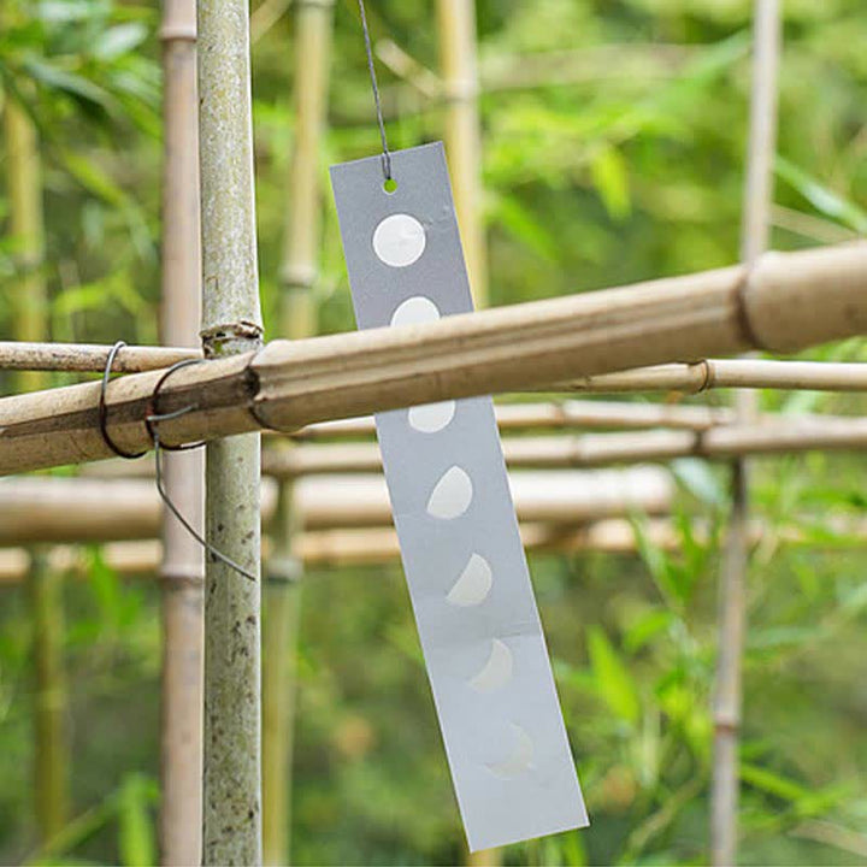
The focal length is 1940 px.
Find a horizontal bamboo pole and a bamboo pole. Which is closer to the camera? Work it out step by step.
Horizontal bamboo pole: pixel (559, 418), depth ≈ 70.3 cm
Bamboo pole: pixel (40, 570), depth ≈ 92.8 cm
Depths: 70.3 < 92.8
Answer: horizontal bamboo pole
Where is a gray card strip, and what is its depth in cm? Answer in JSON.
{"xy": [456, 519], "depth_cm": 43.4}
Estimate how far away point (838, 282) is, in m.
0.327
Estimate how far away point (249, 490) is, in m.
0.419
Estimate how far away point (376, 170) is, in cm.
43.6
